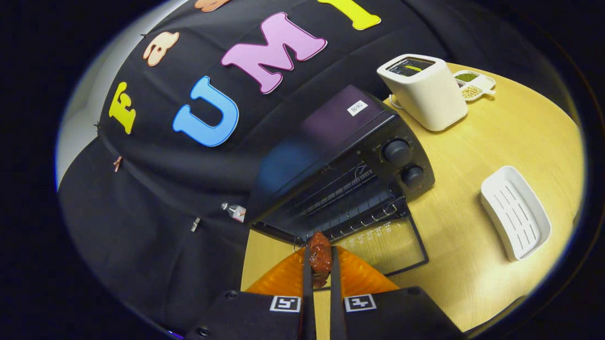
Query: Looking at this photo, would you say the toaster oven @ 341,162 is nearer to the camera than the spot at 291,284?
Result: No
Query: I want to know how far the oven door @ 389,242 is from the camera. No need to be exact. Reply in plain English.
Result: In camera coordinates, the oven door @ 389,242 has a depth of 264 mm.
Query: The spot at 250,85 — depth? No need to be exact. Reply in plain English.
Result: The estimated depth of the spot at 250,85 from the camera is 651 mm.
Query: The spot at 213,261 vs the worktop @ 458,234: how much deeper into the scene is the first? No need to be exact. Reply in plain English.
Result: The distance from the camera to the spot at 213,261 exceeds that to the worktop @ 458,234 by 576 mm.
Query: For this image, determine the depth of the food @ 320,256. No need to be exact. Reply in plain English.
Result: The food @ 320,256 has a depth from the camera of 110 mm.
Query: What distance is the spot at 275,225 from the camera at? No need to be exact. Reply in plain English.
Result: The image puts the spot at 275,225 at a depth of 344 mm.
